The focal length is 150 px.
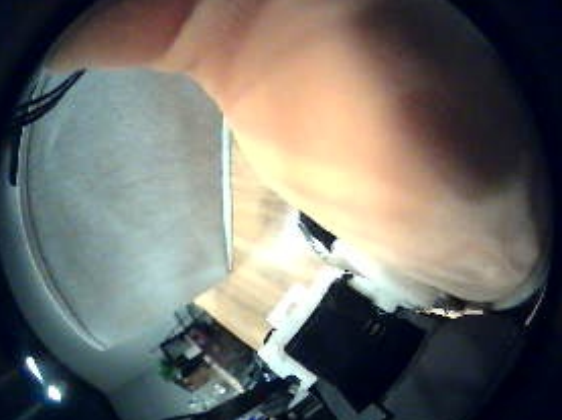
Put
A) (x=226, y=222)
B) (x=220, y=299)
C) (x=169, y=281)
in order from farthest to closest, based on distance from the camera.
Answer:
(x=220, y=299) → (x=226, y=222) → (x=169, y=281)

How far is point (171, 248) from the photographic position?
9.4 cm

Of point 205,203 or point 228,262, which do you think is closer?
point 205,203

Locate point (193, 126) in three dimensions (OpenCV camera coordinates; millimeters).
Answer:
(-60, -59, 90)

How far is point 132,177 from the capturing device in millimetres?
63

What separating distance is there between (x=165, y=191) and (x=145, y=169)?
2.0 centimetres

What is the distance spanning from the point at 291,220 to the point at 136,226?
0.338 feet

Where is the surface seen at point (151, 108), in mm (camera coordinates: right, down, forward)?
(-75, -62, 61)

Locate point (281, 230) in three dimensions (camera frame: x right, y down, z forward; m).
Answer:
(0.000, 0.015, 0.116)

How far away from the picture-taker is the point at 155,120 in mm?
66

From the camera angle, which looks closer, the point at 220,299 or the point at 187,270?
the point at 187,270

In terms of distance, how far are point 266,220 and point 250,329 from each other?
178 millimetres

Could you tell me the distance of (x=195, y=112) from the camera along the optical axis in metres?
0.088

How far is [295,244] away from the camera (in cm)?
11.2

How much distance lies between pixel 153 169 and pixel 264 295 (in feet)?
0.483

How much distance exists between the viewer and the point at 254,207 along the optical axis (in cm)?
12.4

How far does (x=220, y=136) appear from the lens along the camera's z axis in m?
0.112

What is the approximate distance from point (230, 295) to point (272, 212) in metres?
0.144

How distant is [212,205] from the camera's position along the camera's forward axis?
120 mm

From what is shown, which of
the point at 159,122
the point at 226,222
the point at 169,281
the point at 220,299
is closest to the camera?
the point at 159,122

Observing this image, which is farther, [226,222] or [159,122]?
[226,222]

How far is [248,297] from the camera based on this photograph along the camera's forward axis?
0.160m

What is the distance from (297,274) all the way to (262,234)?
44 millimetres
